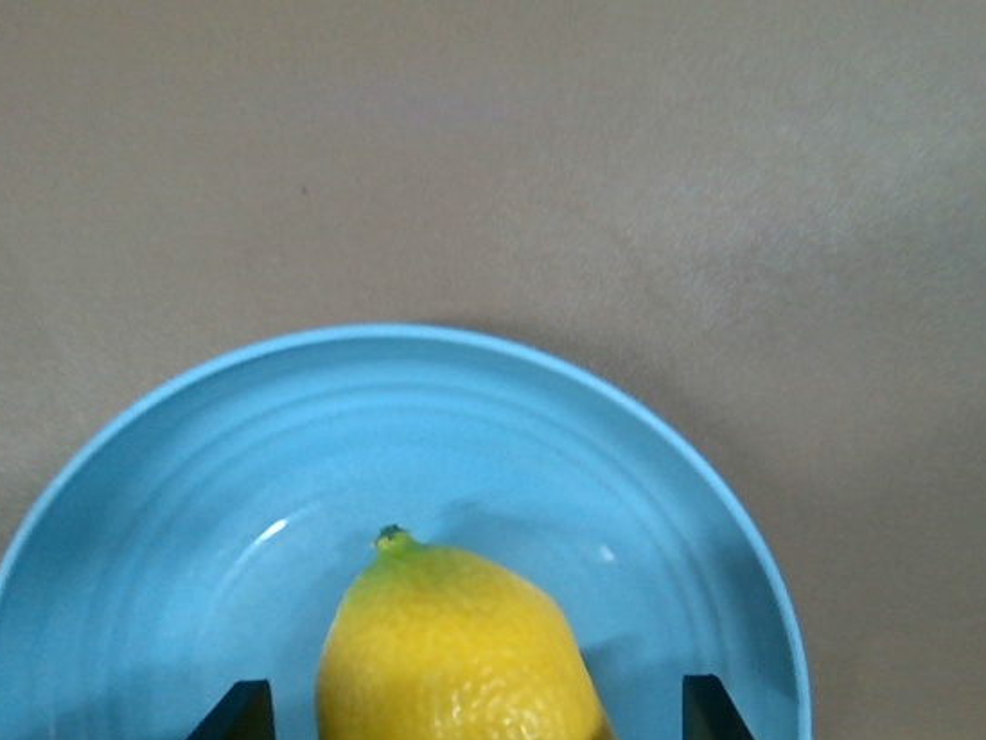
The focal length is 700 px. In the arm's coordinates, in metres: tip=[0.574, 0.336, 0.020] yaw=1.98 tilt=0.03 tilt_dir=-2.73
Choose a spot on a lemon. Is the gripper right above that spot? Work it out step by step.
Lemon: at (466, 717)
Spot straight below the gripper: (479, 686)
Offset right in the picture ~ 0.001 m
Offset up in the picture ~ 0.014 m, after correcting for the viewing angle (in raw pixels, the point is below the landing spot)
Picture right, in the arm's axes = (cos(yaw), sin(yaw)) = (cos(1.98), sin(1.98)) = (-0.398, 0.917)
Picture up, in the arm's axes = (-sin(yaw), cos(yaw)) = (-0.917, -0.398)
Move = offset right * picture right + offset up * picture up = 0.001 * (-0.398, 0.917) + 0.014 * (-0.917, -0.398) = (-0.013, -0.005) m
New position = tip + move = (0.574, 0.336) + (-0.013, -0.005) = (0.561, 0.331) m
Distance to move = sqrt((-0.013)**2 + (-0.005)**2) = 0.014 m
Lined up (within 0.02 m)? 0.014 < 0.02, so yes
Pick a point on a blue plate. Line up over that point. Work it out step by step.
Blue plate: at (162, 539)
Spot straight below the gripper: (479, 686)
Offset right in the picture ~ -0.074 m
Offset up in the picture ~ 0.036 m
Picture right, in the arm's axes = (cos(yaw), sin(yaw)) = (cos(1.98), sin(1.98)) = (-0.398, 0.917)
Picture up, in the arm's axes = (-sin(yaw), cos(yaw)) = (-0.917, -0.398)
Move = offset right * picture right + offset up * picture up = -0.074 * (-0.398, 0.917) + 0.036 * (-0.917, -0.398) = (-0.004, -0.082) m
New position = tip + move = (0.574, 0.336) + (-0.004, -0.082) = (0.570, 0.254) m
Distance to move = sqrt((-0.004)**2 + (-0.082)**2) = 0.082 m
Lined up to begin with (within 0.02 m)? 0.082 >= 0.02, so no
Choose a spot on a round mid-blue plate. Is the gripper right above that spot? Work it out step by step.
Round mid-blue plate: at (126, 539)
Spot straight below the gripper: (479, 686)
Offset right in the picture ~ -0.080 m
Offset up in the picture ~ 0.037 m
Picture right, in the arm's axes = (cos(yaw), sin(yaw)) = (cos(1.98), sin(1.98)) = (-0.398, 0.917)
Picture up, in the arm's axes = (-sin(yaw), cos(yaw)) = (-0.917, -0.398)
Move = offset right * picture right + offset up * picture up = -0.080 * (-0.398, 0.917) + 0.037 * (-0.917, -0.398) = (-0.002, -0.088) m
New position = tip + move = (0.574, 0.336) + (-0.002, -0.088) = (0.572, 0.248) m
Distance to move = sqrt((-0.002)**2 + (-0.088)**2) = 0.088 m
Lined up (within 0.02 m)? 0.088 >= 0.02, so no
